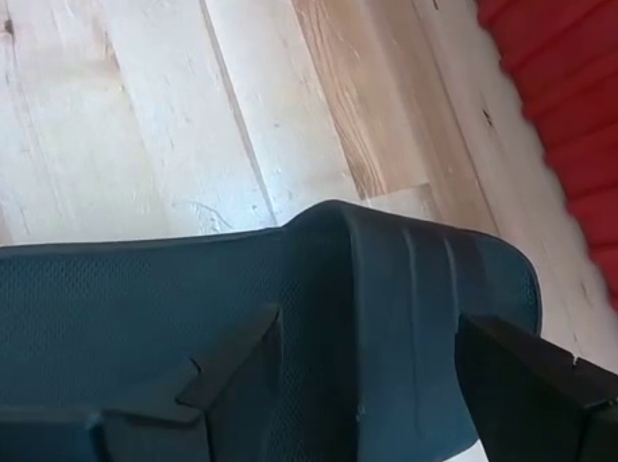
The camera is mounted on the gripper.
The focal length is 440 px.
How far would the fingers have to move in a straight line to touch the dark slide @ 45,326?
around 93 mm

